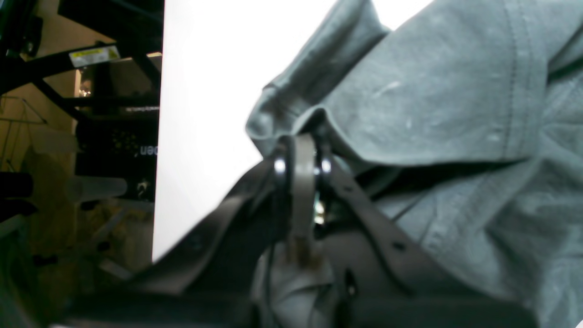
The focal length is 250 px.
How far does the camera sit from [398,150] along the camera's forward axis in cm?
13.6

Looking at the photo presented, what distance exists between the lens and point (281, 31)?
0.205 metres

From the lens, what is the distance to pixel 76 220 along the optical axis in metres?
1.354

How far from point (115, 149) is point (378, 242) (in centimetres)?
109.2

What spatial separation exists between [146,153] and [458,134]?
960 mm

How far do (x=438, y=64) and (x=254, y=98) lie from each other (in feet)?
0.447

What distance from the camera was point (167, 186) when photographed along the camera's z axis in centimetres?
24.1

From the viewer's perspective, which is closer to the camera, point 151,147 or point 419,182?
point 419,182

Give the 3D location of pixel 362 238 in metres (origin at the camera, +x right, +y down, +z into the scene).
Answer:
(0.019, 0.021, 0.071)

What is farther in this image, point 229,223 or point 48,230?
point 48,230

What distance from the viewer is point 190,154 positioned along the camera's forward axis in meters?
0.233

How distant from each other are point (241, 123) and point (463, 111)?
6.31 inches

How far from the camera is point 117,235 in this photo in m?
1.324

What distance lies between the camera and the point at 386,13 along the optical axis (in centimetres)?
17.4

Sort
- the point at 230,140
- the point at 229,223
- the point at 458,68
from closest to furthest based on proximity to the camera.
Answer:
the point at 229,223 → the point at 458,68 → the point at 230,140

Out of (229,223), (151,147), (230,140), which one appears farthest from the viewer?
(151,147)

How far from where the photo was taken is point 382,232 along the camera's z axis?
0.221 feet

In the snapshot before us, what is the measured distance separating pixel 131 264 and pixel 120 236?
17.1cm

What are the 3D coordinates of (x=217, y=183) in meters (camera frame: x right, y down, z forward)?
(-0.070, 0.015, 0.220)

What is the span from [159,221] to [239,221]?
209 mm

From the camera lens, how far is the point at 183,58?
24.3 centimetres

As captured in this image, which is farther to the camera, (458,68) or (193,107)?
(193,107)

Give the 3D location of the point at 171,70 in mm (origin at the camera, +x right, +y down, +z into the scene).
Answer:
(-127, -97, 249)
